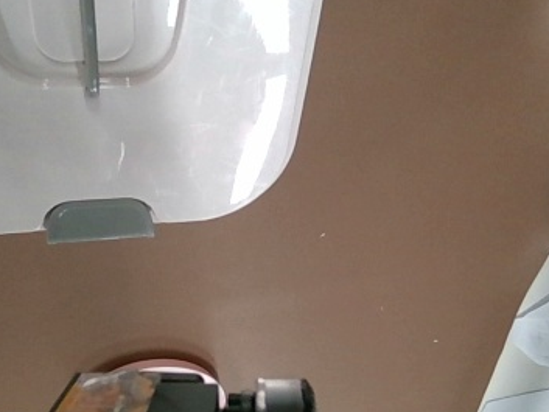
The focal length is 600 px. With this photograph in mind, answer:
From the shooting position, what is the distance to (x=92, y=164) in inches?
13.10

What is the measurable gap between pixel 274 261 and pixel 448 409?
50.4 cm

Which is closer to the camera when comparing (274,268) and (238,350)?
(274,268)

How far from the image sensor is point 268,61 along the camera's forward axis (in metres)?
0.32

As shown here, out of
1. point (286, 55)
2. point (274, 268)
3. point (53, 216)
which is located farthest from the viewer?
point (274, 268)

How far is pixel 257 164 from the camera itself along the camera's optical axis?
1.187ft

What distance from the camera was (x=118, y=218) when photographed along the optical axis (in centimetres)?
35.9

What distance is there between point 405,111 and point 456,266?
0.25 m

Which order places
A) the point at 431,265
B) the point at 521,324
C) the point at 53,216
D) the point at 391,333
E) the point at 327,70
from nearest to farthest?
the point at 53,216 → the point at 327,70 → the point at 431,265 → the point at 391,333 → the point at 521,324

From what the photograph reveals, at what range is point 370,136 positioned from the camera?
56.8cm

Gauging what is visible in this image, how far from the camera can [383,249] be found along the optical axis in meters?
0.68

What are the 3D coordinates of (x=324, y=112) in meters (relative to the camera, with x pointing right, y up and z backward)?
(0.043, 0.082, -0.538)

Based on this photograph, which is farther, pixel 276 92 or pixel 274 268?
pixel 274 268

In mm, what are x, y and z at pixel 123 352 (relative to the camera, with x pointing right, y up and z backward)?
(-174, -168, -680)

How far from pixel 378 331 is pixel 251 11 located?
0.56m

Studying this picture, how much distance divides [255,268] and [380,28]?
27.7 cm

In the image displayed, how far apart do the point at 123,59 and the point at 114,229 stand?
0.11 metres

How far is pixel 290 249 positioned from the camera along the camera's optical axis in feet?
2.10

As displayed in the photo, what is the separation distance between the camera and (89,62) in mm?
294

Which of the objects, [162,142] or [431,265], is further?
[431,265]

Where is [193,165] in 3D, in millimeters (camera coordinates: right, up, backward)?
(-47, 23, -351)

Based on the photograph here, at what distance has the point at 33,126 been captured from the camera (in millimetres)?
309

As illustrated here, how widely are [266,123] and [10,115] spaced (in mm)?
137
